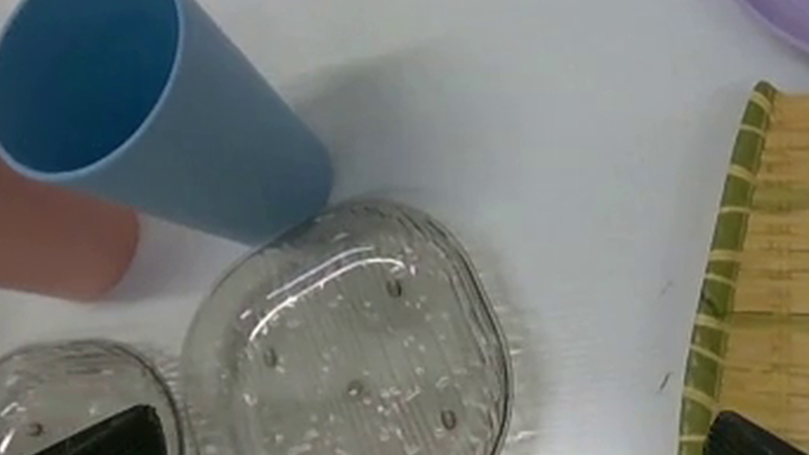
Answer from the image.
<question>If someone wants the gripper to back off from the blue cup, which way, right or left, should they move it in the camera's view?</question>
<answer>right</answer>
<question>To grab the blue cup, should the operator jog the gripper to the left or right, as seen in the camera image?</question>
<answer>left</answer>
